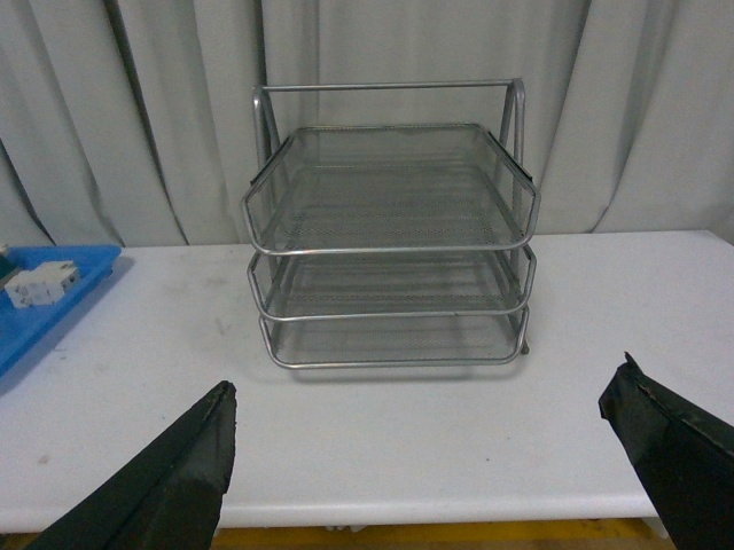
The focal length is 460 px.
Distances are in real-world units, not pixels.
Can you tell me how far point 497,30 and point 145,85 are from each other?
455mm

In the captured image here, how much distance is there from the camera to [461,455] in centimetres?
39.2

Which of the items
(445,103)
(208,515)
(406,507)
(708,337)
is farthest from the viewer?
(445,103)

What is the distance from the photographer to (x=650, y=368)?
0.48m

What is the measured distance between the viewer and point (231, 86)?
0.59m

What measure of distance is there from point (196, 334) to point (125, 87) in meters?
0.34

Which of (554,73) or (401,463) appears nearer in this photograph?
(401,463)

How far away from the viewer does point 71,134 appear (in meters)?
0.62

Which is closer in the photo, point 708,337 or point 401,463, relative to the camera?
point 401,463

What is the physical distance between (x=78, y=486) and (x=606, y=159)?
737 millimetres

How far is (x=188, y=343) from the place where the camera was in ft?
1.74

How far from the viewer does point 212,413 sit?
8.7cm

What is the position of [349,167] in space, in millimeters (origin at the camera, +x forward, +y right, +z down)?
(667, -27, -165)

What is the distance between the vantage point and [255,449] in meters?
0.40

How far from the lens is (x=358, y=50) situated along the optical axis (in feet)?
1.90

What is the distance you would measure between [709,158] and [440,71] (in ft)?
1.31

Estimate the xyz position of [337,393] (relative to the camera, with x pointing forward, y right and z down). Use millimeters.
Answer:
(456, -30, 113)

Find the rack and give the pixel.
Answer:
(389, 218)
